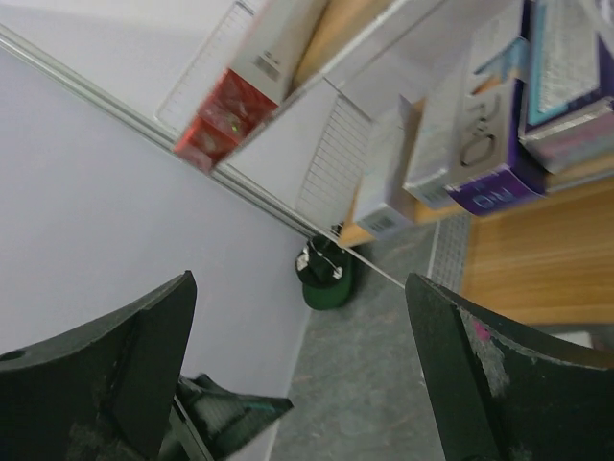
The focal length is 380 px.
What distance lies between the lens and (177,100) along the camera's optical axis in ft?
1.207

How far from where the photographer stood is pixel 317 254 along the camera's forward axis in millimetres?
922

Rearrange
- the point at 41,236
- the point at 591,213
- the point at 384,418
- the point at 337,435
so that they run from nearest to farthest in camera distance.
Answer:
the point at 591,213, the point at 384,418, the point at 337,435, the point at 41,236

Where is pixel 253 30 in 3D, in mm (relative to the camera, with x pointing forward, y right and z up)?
(248, -34, 134)

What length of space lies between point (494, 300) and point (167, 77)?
680 mm

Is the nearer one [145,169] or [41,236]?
[41,236]

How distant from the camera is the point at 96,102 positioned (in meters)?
0.786

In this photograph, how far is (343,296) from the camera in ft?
2.537

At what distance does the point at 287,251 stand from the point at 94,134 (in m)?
0.516

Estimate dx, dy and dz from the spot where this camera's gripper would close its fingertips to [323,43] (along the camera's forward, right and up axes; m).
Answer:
(0.090, 0.014, 0.141)

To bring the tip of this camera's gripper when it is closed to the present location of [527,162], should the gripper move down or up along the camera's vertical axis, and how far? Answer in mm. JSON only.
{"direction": "up", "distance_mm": 64}

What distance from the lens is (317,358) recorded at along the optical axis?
2.557 ft

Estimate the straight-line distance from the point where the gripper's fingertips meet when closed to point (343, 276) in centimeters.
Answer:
68.6

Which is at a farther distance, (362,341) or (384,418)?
(362,341)

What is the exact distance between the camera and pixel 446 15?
0.463m

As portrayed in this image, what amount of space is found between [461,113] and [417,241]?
0.437 meters

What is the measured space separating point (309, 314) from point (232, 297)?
185 millimetres

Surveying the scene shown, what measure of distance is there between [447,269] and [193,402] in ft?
1.369

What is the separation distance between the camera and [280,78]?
246 millimetres

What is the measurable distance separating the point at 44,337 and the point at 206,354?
300 mm

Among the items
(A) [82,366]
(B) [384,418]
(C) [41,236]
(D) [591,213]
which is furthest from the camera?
(C) [41,236]

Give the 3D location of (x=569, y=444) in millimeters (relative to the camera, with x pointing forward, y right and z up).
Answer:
(62, 44, -36)

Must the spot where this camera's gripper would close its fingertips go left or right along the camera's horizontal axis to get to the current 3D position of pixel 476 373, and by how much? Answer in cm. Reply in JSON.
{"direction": "right", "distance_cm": 4.3}

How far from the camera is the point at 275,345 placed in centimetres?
90.1

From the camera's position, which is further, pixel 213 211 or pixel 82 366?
pixel 213 211

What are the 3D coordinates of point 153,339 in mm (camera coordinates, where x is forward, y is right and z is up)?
(107, -44, -31)

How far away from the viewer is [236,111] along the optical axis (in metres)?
0.254
